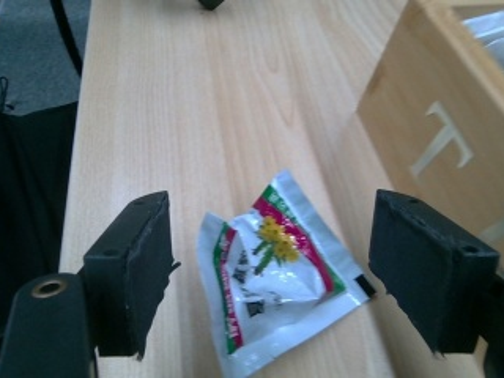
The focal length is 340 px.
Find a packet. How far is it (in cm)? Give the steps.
Location: (285, 282)
Opposite edges: (210, 306), (329, 231)
Size in pixels = √((329 − 210)² + (306 − 231)²) = 141 px
True size ≈ 6.2 cm
Distance from the camera = focal length × true size / size in pixels = 340 × 6.2 / 141 = 15.0 cm
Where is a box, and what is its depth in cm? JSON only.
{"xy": [474, 156], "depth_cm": 13.3}
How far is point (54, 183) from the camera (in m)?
0.259
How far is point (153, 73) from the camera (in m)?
0.226
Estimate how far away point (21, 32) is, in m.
1.188
